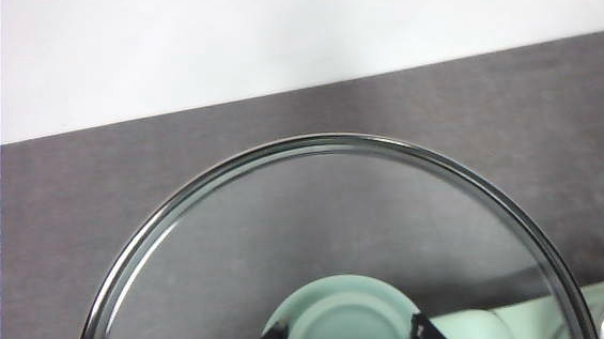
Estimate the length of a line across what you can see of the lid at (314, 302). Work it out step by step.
Actual size ≈ 16.1 cm
Opposite edges: (94, 302), (583, 302)
Size in the image = 583 − 94 = 489 px
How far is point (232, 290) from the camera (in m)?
0.469
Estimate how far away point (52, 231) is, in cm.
50.0
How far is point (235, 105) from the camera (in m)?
0.570
